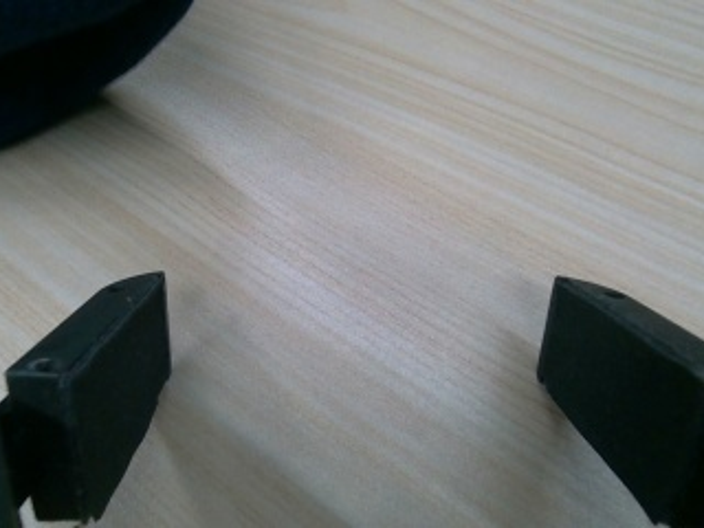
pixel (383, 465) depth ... 3.8 in.
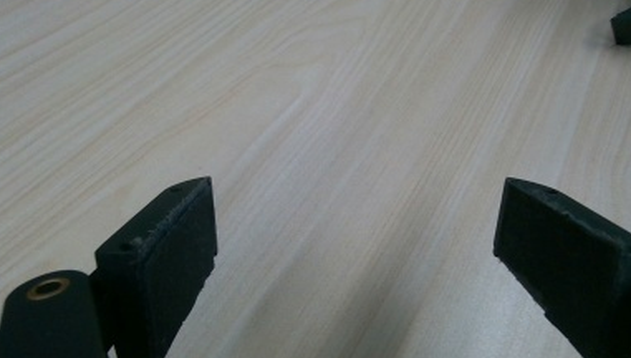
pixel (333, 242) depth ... 5.5 in.
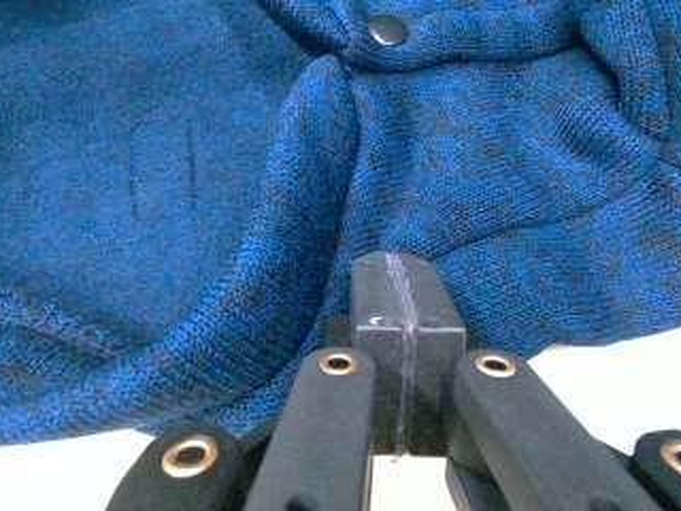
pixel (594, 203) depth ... 4.9 in.
